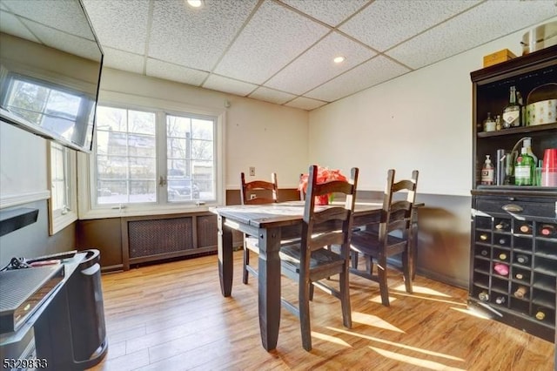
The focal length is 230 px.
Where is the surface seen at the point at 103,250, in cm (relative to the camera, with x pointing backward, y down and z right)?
(-263, 74, -201)

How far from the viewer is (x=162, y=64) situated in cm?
254

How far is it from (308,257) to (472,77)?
192cm

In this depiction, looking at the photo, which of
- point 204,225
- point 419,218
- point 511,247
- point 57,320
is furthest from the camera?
point 204,225

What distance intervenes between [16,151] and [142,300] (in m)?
1.44

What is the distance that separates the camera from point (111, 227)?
2688mm

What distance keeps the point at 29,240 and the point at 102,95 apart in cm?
182

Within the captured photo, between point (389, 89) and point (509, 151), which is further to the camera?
point (389, 89)

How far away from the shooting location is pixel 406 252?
2115 mm

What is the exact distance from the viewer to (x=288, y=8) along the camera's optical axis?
1690mm

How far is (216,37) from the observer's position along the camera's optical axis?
2.04 m

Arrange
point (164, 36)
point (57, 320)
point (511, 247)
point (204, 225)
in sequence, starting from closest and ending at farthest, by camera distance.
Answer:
1. point (57, 320)
2. point (511, 247)
3. point (164, 36)
4. point (204, 225)

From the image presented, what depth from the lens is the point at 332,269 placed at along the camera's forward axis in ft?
5.20

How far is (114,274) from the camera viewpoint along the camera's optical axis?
8.55ft

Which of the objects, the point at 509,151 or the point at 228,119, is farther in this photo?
the point at 228,119

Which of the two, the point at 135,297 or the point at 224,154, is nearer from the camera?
the point at 135,297

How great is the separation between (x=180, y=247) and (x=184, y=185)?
833mm

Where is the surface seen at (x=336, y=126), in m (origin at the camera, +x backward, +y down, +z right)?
(-3.69, -0.94, 0.93)

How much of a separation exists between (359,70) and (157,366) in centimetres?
316

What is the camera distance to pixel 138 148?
2.89 meters

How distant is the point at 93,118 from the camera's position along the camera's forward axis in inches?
68.6

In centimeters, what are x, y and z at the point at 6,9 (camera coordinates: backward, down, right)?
(-76, -58, -90)

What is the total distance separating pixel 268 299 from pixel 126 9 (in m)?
2.26
